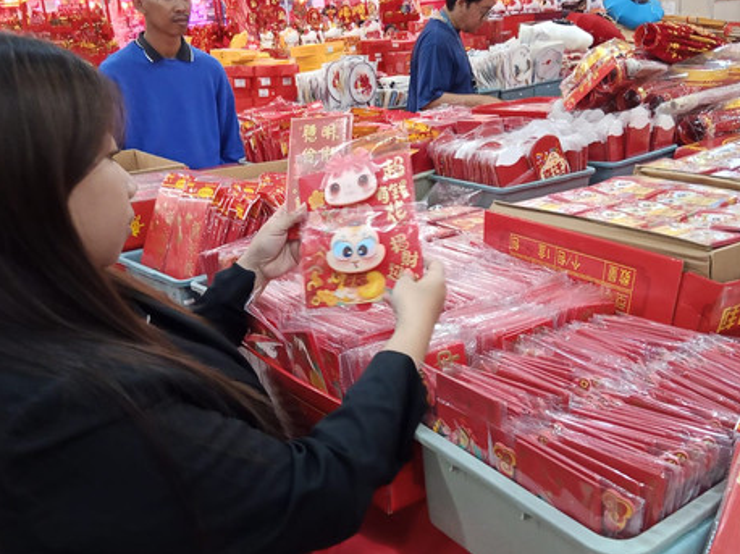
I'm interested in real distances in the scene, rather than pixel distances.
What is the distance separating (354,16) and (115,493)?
53.1 feet

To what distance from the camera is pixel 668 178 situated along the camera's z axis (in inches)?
78.8

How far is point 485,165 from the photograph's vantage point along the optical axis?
2.36 metres

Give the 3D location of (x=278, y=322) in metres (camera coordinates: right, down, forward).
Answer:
(-0.17, 0.09, 1.37)

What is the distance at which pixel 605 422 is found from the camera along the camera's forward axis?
96 centimetres

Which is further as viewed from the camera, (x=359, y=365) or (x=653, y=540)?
(x=359, y=365)

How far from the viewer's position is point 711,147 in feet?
7.59

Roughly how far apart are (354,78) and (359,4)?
1245cm

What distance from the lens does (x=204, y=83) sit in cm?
320

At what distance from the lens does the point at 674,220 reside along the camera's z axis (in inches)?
59.8

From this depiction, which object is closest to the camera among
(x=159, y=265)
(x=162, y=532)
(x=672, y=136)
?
(x=162, y=532)

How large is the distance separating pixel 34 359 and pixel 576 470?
24.0 inches

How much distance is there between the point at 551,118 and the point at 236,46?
961cm

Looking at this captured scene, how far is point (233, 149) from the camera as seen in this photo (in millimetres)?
3355

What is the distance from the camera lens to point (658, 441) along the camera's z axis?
90 cm

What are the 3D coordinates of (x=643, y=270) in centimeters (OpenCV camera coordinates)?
(52, -1, 138)

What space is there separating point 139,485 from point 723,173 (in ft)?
5.73

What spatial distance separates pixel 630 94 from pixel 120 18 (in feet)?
48.1

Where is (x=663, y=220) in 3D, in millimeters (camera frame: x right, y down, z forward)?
(615, -118, 1521)

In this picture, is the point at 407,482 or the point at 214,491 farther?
the point at 407,482

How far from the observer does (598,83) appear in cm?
276

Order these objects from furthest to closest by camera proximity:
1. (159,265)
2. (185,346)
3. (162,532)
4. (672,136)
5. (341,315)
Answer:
(672,136)
(159,265)
(341,315)
(185,346)
(162,532)

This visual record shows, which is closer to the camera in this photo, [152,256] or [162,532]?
[162,532]
